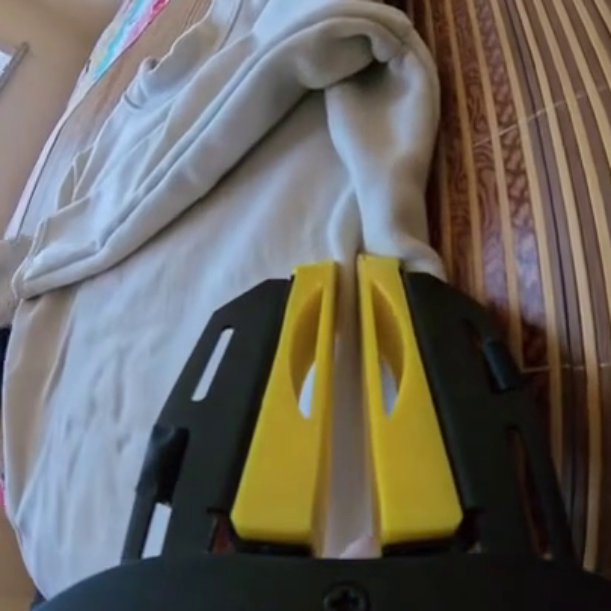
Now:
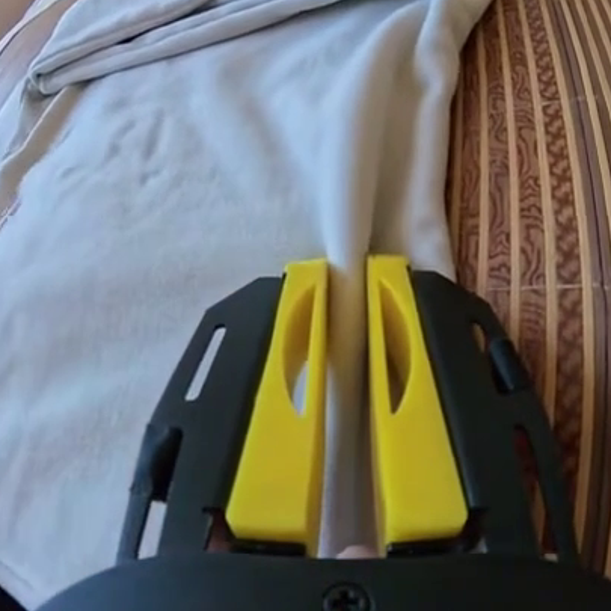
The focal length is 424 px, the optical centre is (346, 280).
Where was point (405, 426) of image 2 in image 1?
moved
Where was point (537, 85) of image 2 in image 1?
[487, 103]
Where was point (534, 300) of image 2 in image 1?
hidden
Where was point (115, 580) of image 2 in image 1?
on the gripper
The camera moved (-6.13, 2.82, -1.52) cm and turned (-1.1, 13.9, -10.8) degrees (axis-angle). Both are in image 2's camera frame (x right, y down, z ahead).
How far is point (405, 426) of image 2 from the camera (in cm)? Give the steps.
In image 1: it moved, so can't triangulate
Depth by eye ≈ 7.5 cm
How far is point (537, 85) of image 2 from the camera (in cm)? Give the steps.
In image 1: (487, 103)
Lens distortion: too large to triangulate
Depth by eye ≈ 17.8 cm
